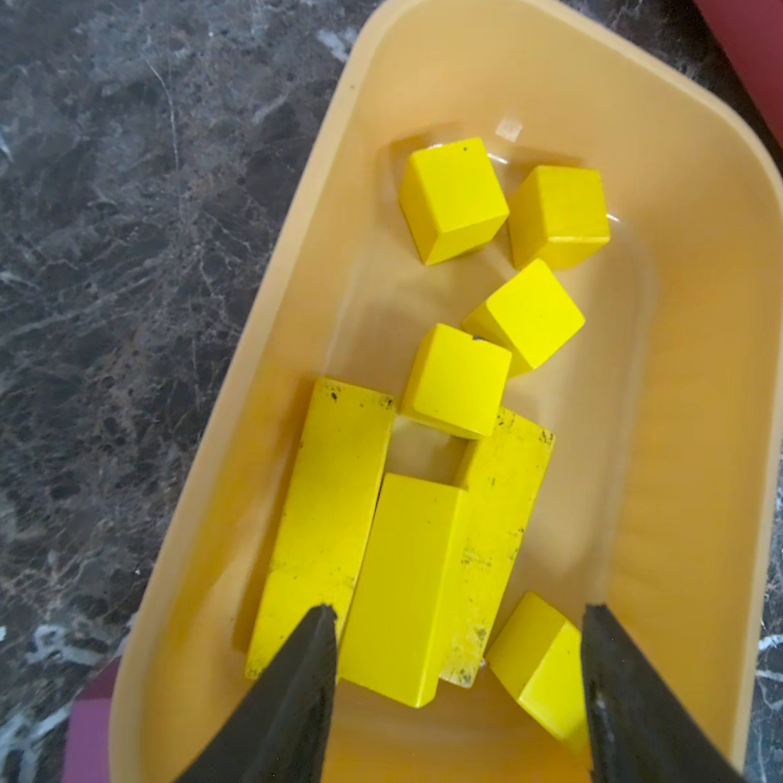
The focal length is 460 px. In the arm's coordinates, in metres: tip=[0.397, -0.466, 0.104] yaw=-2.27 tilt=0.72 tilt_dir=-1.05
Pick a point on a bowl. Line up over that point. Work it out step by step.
Bowl: pixel (694, 244)
Spot straight below the gripper: (403, 571)
Gap right in the picture ≈ 0.124 m
Gap up in the picture ≈ 0.121 m
Picture right, in the arm's axes = (cos(yaw), sin(yaw)) = (cos(-2.27), sin(-2.27)) = (-0.644, -0.765)
Picture up, in the arm's axes = (-sin(yaw), cos(yaw)) = (0.765, -0.644)
Move = gap right · picture right + gap up · picture up = 0.124 · (-0.644, -0.765) + 0.121 · (0.765, -0.644) = (0.013, -0.173) m
New position = tip + move = (0.397, -0.466) + (0.013, -0.173) = (0.410, -0.639) m
Length of the move = √(0.013² + (-0.173)²) = 0.173 m
Lined up before the move (within 0.02 m)? 0.173 ≥ 0.02, so no
